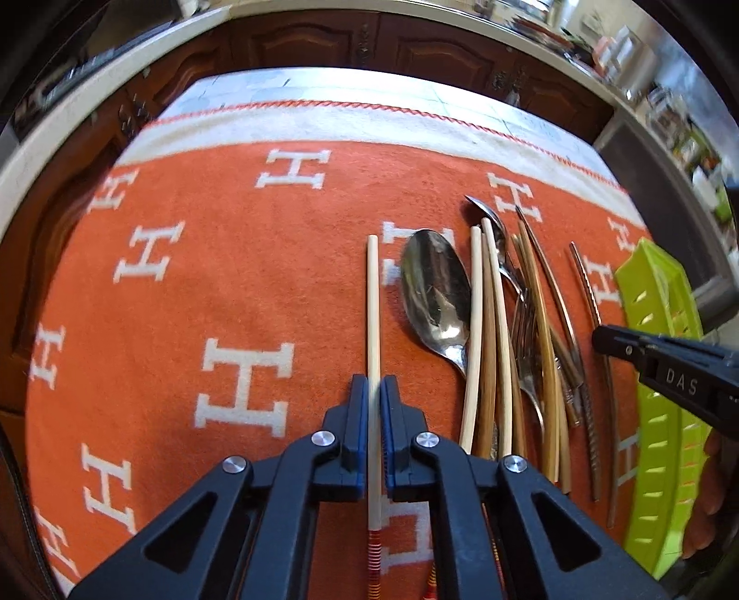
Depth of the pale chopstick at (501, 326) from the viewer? Estimated at 14 centimetres.
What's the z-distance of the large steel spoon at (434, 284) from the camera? Maybe 13 centimetres.
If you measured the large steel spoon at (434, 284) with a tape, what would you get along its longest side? Somewhere around 6 centimetres.
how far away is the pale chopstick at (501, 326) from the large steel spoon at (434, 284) About 4 centimetres, straight-line.
